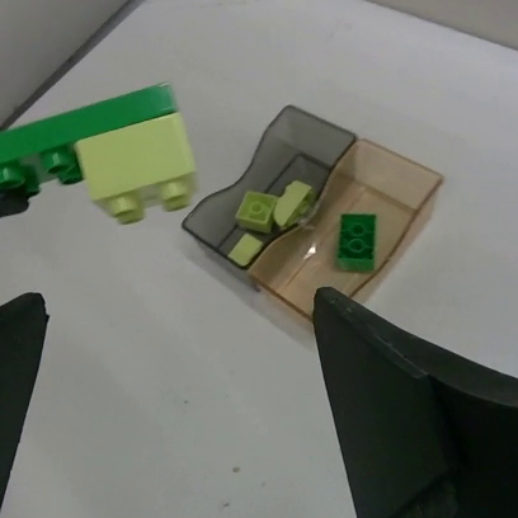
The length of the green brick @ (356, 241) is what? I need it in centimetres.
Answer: 5.3
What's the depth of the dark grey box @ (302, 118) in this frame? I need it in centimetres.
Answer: 47.2
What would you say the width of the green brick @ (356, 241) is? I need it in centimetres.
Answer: 3.2
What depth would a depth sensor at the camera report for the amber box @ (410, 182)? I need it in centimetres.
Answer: 42.9
